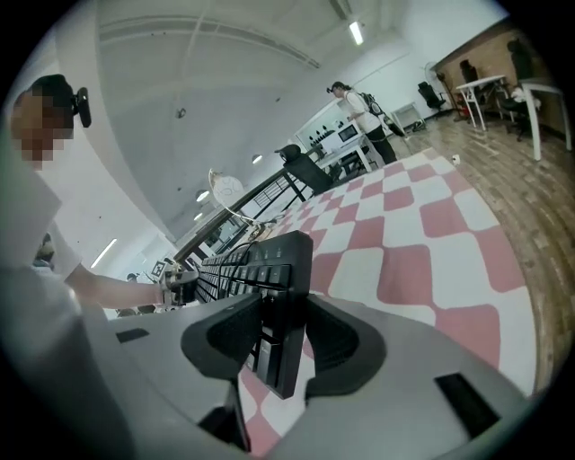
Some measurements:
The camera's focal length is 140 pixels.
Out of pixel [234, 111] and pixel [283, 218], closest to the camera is pixel [283, 218].
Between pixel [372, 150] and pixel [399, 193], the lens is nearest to pixel [399, 193].
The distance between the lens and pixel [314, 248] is 0.315 m.
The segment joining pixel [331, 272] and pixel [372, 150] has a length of 3.075 m.
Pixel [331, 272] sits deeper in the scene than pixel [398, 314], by 0.114 m.
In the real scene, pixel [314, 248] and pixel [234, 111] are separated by 5.081 m, point to point.
